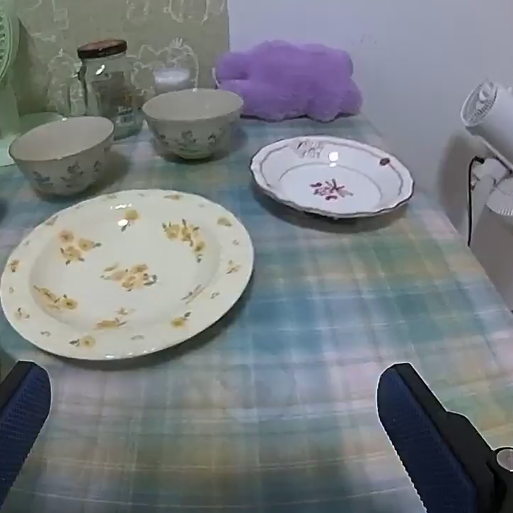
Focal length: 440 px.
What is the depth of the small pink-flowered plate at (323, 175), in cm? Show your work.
Actual size ~ 17.5 cm
Edges: (251, 163), (413, 190)
Apparent size = sqrt((413 - 251)**2 + (190 - 163)**2) = 164 px
Distance from the camera = focal length * actual size / apparent size = 440 * 17.5 / 164 = 47.0 cm
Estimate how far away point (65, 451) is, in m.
0.243
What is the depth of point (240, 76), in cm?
64.4
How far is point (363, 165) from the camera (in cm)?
49.0
